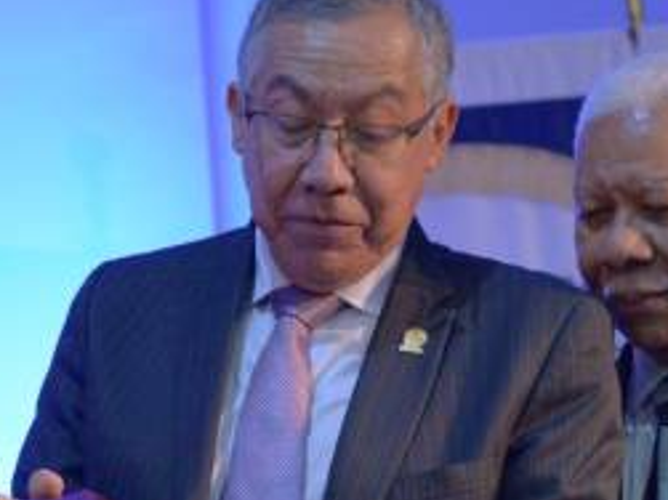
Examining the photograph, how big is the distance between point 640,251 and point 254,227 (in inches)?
20.4

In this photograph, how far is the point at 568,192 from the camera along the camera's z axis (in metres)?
4.30

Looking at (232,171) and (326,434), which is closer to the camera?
(326,434)

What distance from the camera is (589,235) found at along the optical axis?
297 cm

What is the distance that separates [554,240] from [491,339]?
1.80 meters

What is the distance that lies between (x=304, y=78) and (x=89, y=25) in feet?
7.99

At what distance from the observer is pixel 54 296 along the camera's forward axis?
4.73 meters

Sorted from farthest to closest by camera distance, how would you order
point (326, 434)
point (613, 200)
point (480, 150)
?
point (480, 150) → point (613, 200) → point (326, 434)

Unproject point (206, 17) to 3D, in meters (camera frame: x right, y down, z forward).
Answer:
(-0.30, -0.54, 5.49)

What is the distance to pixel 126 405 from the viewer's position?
8.41 ft

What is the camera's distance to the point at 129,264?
273 cm

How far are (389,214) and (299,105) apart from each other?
157 mm

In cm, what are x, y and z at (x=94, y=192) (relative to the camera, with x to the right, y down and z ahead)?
(-50, -12, 490)

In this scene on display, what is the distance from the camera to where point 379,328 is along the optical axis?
8.35ft

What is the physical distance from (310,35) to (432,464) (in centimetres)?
49

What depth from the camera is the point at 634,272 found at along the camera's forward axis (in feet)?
9.57

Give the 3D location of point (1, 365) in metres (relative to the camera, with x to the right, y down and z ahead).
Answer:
(-0.65, 0.23, 4.60)

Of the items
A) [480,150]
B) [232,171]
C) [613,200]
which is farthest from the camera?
[232,171]

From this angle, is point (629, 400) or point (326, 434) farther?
point (629, 400)

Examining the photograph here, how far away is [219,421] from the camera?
253 cm

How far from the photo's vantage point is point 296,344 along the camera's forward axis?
2578 mm

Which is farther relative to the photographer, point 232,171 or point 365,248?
point 232,171

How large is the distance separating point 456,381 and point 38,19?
2.52m
